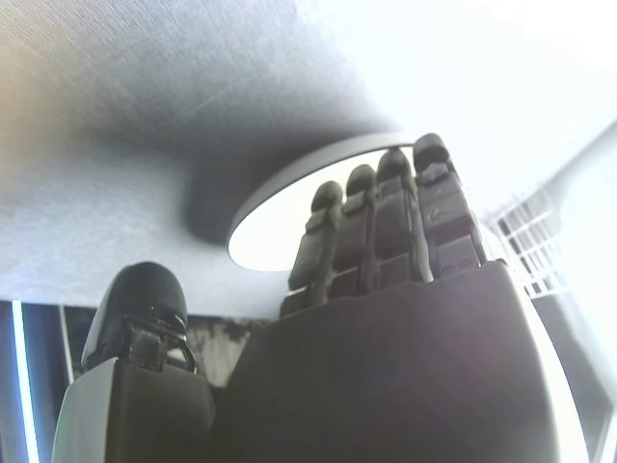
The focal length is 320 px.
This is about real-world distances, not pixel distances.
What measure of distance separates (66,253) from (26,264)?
0.079ft

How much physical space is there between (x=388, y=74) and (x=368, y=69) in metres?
0.014

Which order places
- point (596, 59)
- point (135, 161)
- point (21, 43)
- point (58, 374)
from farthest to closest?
point (58, 374)
point (596, 59)
point (135, 161)
point (21, 43)

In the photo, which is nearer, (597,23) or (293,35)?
(293,35)

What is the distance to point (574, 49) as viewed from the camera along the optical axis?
0.683 feet

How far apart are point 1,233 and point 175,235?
0.094 meters

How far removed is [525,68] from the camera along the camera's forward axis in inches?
8.14

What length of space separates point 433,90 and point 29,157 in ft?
0.673

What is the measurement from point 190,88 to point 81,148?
55 millimetres

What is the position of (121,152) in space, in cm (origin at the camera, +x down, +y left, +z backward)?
(-4.3, 9.7, -14.7)

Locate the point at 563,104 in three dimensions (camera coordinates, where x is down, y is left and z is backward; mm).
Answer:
(-128, -210, -283)

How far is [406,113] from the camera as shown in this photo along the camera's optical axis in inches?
7.95

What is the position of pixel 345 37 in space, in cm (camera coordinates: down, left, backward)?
(-8.9, -0.7, -13.5)

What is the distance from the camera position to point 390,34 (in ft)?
0.467

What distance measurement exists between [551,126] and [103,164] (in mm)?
383

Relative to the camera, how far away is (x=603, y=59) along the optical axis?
0.770 ft

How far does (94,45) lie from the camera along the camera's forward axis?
102 mm

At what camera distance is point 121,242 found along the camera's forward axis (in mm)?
217

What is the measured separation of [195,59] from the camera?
119 millimetres

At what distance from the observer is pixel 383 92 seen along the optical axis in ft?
0.575

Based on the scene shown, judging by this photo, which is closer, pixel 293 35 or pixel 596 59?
pixel 293 35

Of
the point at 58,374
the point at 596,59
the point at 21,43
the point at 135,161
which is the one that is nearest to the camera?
the point at 21,43
